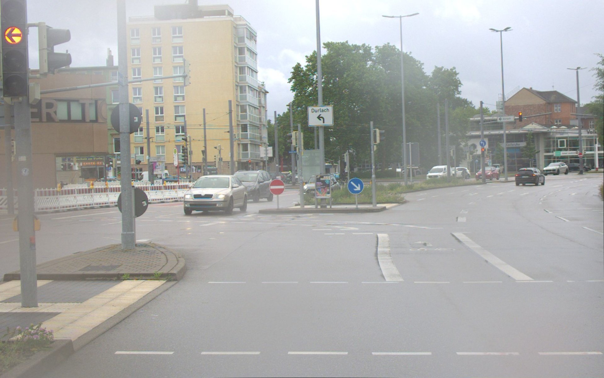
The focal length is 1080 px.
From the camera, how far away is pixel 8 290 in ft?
46.0

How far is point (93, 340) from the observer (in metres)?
9.79

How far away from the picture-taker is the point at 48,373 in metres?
7.96

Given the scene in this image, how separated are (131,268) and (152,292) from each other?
231 centimetres

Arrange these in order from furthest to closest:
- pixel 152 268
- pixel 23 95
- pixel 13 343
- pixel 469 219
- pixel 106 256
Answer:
1. pixel 23 95
2. pixel 469 219
3. pixel 106 256
4. pixel 152 268
5. pixel 13 343

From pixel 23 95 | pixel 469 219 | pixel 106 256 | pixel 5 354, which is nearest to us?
pixel 5 354

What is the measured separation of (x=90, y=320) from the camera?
11.4m

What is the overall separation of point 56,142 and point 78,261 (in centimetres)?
4687

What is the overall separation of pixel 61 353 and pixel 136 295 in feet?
15.4

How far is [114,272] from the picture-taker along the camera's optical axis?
15381mm

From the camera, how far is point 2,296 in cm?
1333

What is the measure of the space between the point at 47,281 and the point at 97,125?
50.4 meters

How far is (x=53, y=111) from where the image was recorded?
205 ft

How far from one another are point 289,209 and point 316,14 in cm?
727

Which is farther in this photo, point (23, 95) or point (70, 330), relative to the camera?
point (23, 95)

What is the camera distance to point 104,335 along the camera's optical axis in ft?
33.4

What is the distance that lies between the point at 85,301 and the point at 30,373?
490 centimetres

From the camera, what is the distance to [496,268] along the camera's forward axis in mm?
17059

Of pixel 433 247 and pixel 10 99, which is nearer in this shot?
pixel 433 247

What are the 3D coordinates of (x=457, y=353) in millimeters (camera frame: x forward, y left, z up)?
(9225, -1351, -1426)

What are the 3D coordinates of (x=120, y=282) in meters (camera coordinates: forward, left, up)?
(14.99, 2.49, -1.34)

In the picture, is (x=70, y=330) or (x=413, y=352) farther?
(x=70, y=330)

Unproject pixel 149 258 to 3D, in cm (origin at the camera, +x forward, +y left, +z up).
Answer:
(1785, 250, -120)
